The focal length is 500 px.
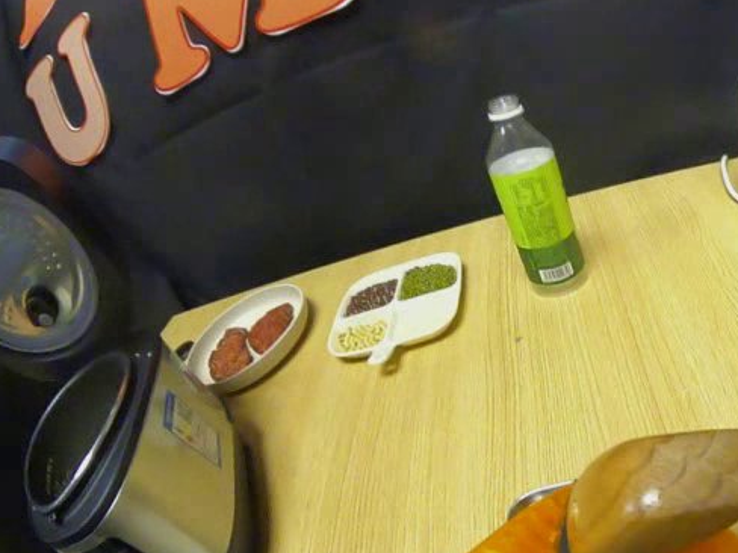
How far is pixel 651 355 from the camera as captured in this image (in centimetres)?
31.3

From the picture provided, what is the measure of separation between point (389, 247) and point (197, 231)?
0.388 m

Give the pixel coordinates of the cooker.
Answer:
[133, 461]

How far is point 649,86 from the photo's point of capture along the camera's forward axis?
1.657ft

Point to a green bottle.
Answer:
(534, 197)

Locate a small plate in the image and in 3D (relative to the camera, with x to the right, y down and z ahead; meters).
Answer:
(247, 337), at (-0.177, 0.090, 0.655)

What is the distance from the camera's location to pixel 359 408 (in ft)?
1.444

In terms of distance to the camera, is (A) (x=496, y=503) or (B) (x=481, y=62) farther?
(B) (x=481, y=62)

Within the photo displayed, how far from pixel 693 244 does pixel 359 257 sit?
1.539 ft

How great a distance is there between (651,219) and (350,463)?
16.74 inches

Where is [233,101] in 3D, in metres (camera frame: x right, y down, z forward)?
(-0.236, -0.281, 0.678)

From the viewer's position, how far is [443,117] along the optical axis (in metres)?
0.615

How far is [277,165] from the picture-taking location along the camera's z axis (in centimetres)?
72.5

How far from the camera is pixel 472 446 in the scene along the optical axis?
0.334 metres

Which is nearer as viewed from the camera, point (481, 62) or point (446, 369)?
point (446, 369)

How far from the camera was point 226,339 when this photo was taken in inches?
26.46

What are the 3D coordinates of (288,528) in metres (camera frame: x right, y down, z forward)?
(-0.096, 0.227, 0.357)

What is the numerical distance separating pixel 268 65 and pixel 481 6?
309 mm

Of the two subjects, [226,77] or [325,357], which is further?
[226,77]

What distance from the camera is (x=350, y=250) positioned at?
785 mm
